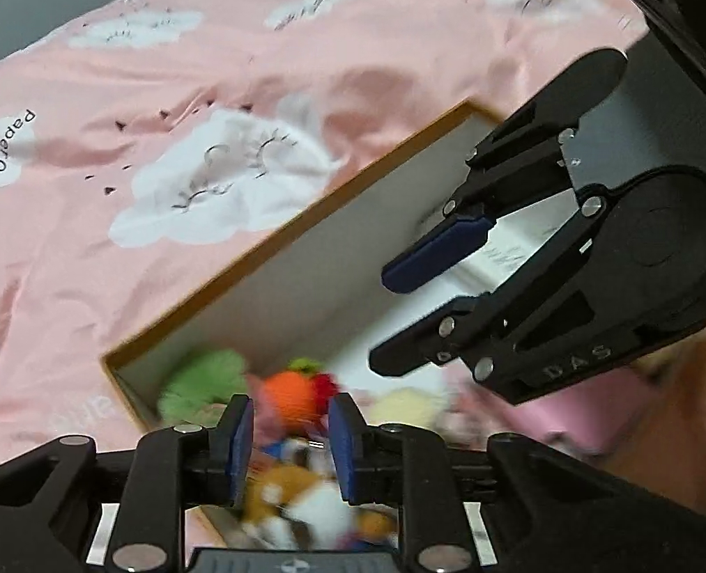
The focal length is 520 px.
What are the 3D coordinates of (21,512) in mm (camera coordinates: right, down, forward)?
(-48, 34, 60)

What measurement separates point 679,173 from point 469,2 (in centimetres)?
57.5

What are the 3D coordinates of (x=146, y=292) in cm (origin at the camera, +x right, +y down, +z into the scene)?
(-16.3, 0.5, 38.9)

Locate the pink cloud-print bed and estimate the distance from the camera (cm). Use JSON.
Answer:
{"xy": [83, 111], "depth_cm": 58.9}

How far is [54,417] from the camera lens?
31.2 cm

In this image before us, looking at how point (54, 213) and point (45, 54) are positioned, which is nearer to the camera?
point (54, 213)

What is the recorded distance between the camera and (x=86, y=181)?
500 mm

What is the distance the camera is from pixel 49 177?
55.7cm

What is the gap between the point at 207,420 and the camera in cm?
26.3

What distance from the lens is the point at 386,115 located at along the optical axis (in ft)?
1.521

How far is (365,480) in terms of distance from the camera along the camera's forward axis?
0.334 feet

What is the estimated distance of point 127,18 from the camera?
0.790 m

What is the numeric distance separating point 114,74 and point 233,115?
1.010ft

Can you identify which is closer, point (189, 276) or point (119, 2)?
point (189, 276)

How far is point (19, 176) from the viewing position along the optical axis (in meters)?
0.573

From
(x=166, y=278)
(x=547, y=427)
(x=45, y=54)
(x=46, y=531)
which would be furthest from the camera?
(x=45, y=54)

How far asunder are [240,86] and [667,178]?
0.472 m

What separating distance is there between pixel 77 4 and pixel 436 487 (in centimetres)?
208.1
